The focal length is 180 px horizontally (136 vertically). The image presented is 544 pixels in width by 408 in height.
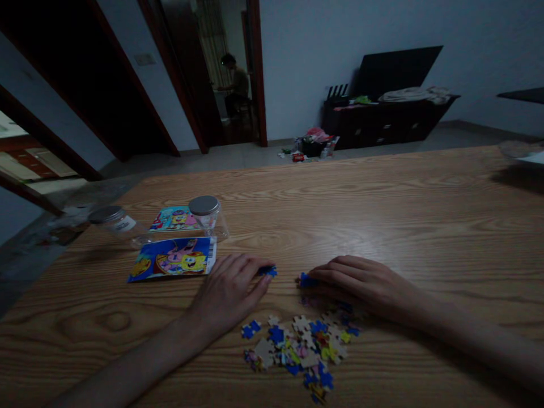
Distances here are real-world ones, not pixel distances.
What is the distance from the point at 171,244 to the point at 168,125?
233.8cm

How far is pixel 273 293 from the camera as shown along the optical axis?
0.283 metres

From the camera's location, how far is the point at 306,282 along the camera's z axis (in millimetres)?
287

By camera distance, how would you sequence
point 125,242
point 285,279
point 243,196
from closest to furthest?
1. point 285,279
2. point 125,242
3. point 243,196

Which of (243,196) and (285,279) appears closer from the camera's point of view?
(285,279)

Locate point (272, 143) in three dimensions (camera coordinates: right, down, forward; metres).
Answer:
(-0.004, -1.164, 2.554)

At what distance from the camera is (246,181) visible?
55.6 cm

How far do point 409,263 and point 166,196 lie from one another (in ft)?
1.983

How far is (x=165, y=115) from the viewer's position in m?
1.883

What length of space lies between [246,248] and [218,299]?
136 millimetres

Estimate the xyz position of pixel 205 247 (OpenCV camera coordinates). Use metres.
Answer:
(-0.137, 0.119, 0.346)

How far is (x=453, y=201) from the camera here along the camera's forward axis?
0.456 metres

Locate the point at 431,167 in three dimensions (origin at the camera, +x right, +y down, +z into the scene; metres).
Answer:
(0.463, -0.142, 0.580)

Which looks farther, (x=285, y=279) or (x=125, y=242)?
(x=125, y=242)

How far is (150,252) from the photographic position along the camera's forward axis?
332 millimetres

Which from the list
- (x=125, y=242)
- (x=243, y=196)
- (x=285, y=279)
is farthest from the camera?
(x=243, y=196)

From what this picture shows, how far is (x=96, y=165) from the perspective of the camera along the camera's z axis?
1.876 metres

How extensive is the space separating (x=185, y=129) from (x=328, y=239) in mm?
2418

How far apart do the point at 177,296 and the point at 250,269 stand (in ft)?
0.465

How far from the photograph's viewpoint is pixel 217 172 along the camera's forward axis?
640 mm

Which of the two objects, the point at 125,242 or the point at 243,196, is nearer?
the point at 125,242

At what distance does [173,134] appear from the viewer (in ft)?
6.663

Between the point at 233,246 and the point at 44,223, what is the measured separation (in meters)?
2.420
